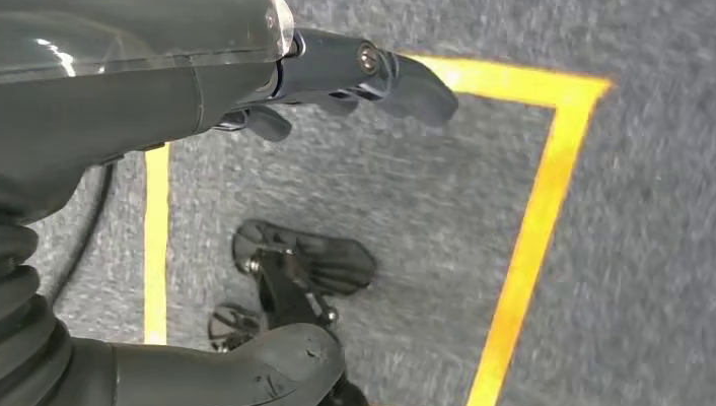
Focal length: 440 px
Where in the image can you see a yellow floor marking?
column 526, row 238
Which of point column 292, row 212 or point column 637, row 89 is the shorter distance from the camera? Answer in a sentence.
Of point column 292, row 212 and point column 637, row 89, the one in front from the camera's view is point column 637, row 89.
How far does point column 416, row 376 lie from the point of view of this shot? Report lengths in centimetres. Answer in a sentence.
The z-distance from the camera to point column 416, row 376 is 32.8 centimetres.
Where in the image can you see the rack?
I'd need a view that shows the rack, and this one doesn't.
